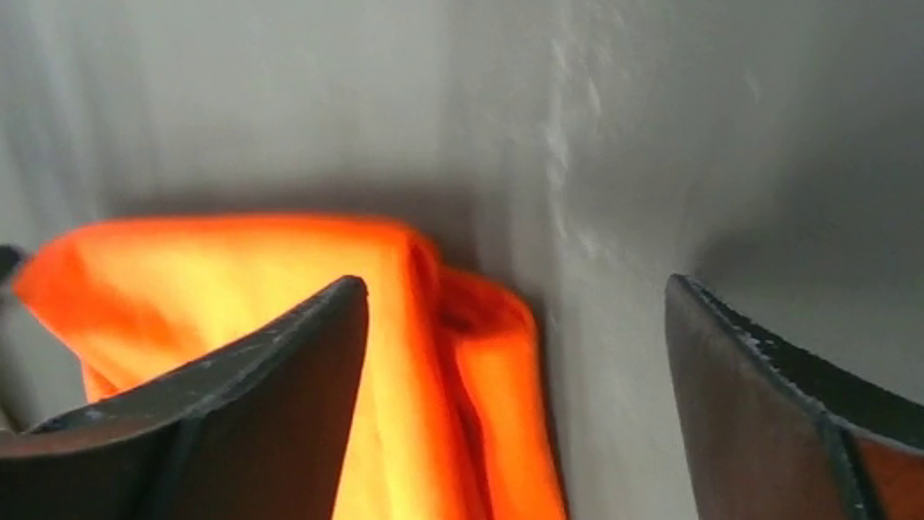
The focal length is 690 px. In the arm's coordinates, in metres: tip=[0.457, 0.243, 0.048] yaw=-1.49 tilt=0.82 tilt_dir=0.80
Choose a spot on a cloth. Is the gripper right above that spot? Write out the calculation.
Cloth: at (448, 515)
Where the gripper would land: (572, 257)
Error right in the picture ≈ -0.017 m
Error up in the picture ≈ -0.065 m
Picture right, in the arm's axes = (cos(yaw), sin(yaw)) = (cos(-1.49), sin(-1.49)) = (0.081, -0.997)
Picture up, in the arm's axes = (-sin(yaw), cos(yaw)) = (0.997, 0.081)
Move = error right × picture right + error up × picture up = -0.017 × (0.081, -0.997) + (-0.065) × (0.997, 0.081) = (-0.066, 0.012) m
Goal = tip + move = (0.457, 0.243) + (-0.066, 0.012) = (0.391, 0.255) m
Length of the move = √((-0.066)² + 0.012²) = 0.067 m
Lined up (within 0.02 m)? 0.067 ≥ 0.02, so no
